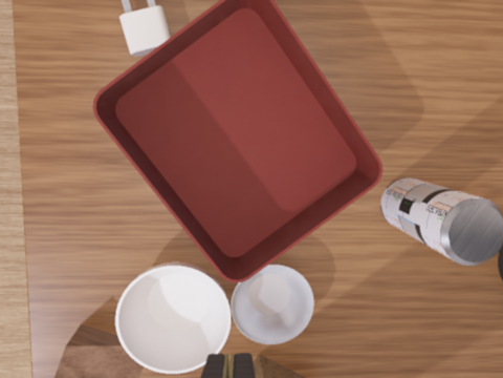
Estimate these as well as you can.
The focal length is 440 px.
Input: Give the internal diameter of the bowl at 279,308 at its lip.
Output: about 80 mm
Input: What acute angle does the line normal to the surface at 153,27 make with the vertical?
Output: about 0 deg
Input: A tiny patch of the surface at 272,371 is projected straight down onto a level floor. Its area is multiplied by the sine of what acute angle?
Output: about 0 deg
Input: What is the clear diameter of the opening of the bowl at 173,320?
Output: about 101 mm
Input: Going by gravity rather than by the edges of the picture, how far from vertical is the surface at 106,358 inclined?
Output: about 59 deg
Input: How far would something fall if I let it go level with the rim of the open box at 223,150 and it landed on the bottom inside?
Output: about 67 mm
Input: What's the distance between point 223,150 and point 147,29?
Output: about 130 mm
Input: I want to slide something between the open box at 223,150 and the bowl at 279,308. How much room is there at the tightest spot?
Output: about 7 mm
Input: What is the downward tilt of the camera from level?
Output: about 81 deg
